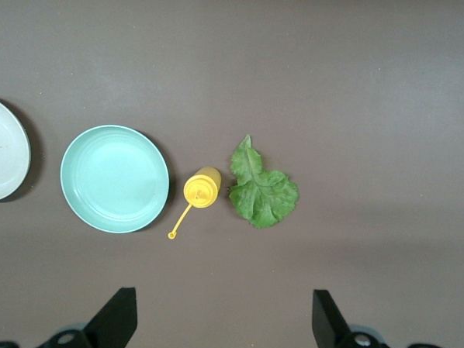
Can you tell me the distance from the gripper's fingers to the leaf @ (263, 195) (inches)? Answer in JSON.
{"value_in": 15.5}
For alignment with the yellow bottle @ (201, 189), how should the TCP move across and up or down in its own frame (inches)? Answer in JSON. Count right and up as positive.
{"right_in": -1.9, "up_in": 1.1}
Teleop check — nudging the hand 6 inches forward, would it still be short of the yellow bottle @ (201, 189)? Answer in JSON.
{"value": true}
